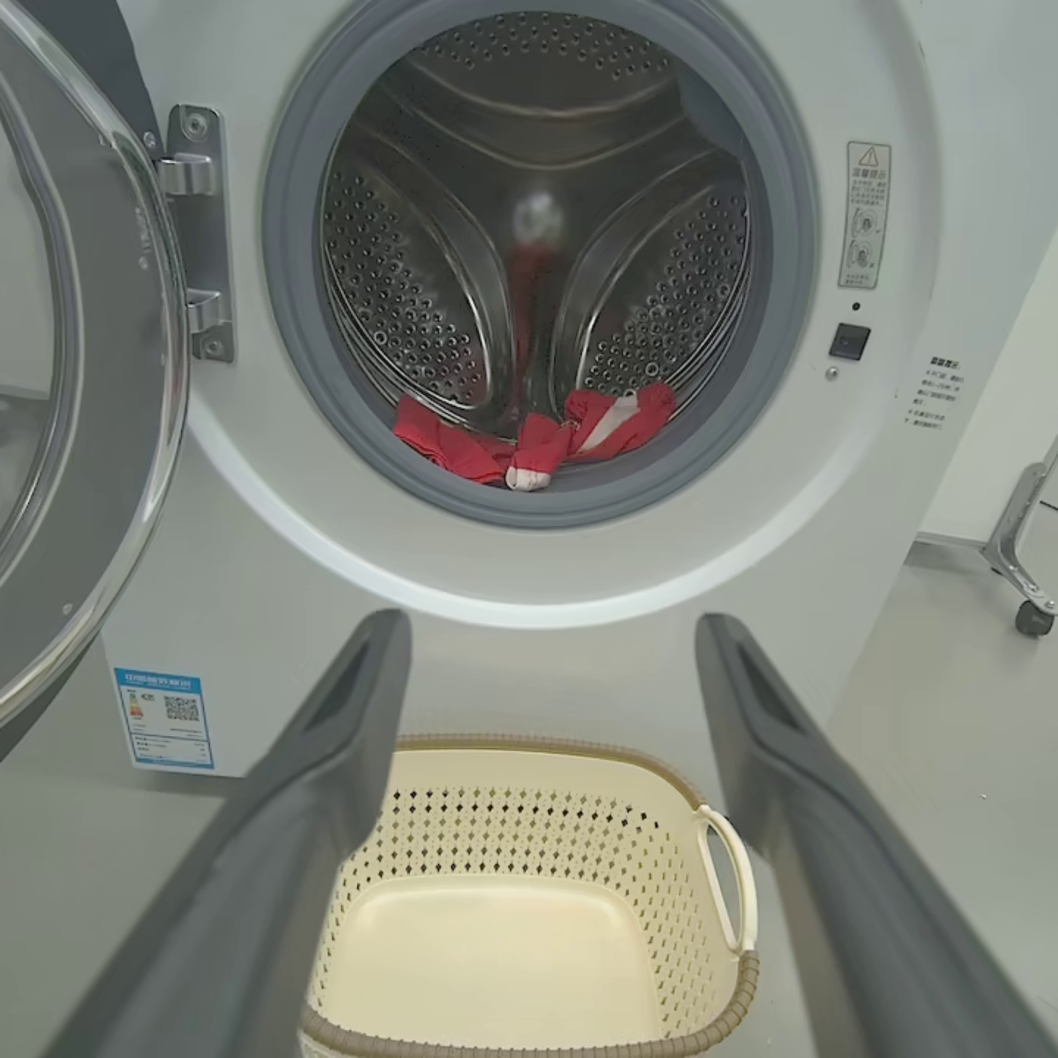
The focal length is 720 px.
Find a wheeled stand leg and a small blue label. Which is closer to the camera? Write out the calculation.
Wheeled stand leg: pixel (1038, 612), depth ≈ 105.7 cm
Small blue label: pixel (162, 700), depth ≈ 55.1 cm
Comparison: 55.1 < 105.7
Closer to the camera: small blue label
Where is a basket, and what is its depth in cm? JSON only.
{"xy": [528, 930], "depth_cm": 54.2}
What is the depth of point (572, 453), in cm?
53.9
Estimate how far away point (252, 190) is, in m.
0.386
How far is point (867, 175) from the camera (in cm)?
38.9
